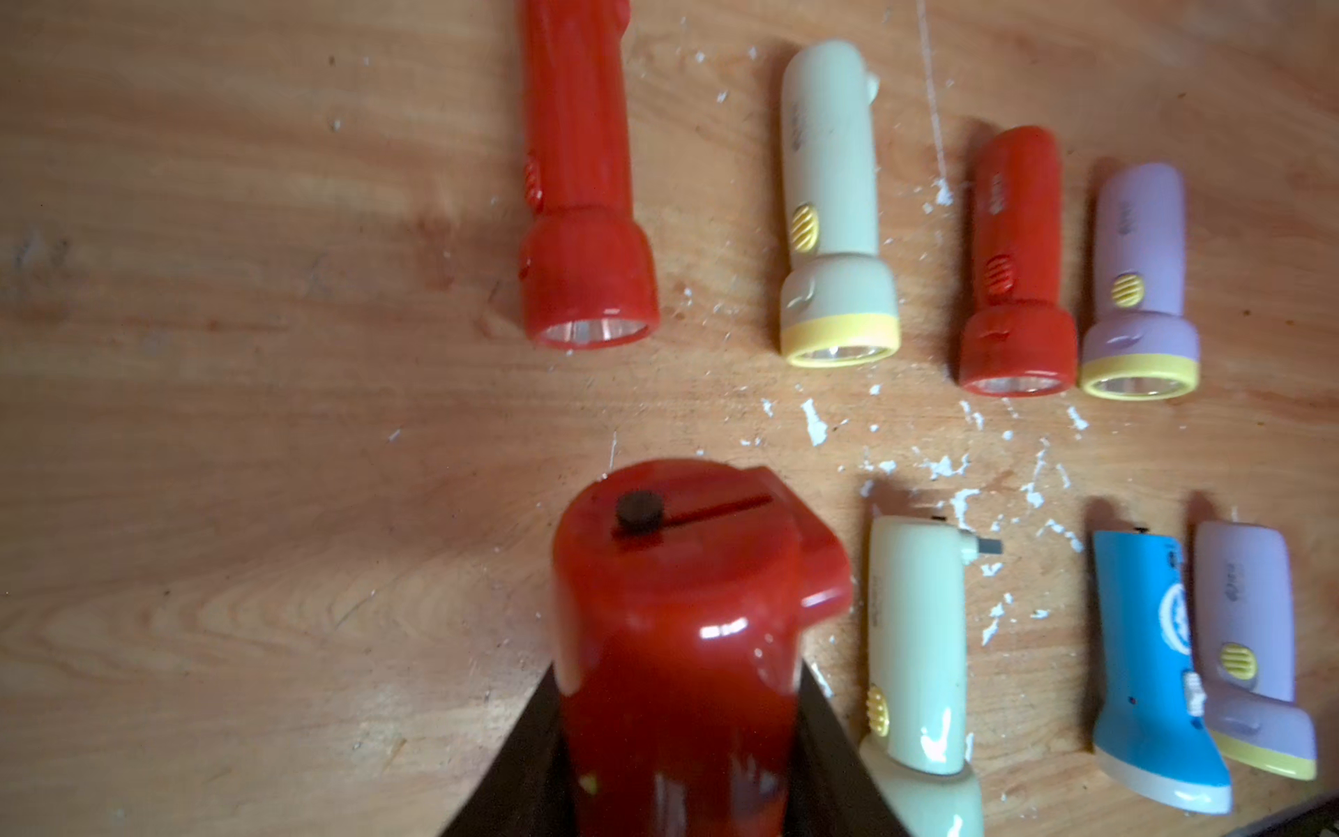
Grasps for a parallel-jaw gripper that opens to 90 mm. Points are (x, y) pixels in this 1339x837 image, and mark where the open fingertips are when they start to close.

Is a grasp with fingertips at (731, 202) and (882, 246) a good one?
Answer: Yes

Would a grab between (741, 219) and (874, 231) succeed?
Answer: Yes

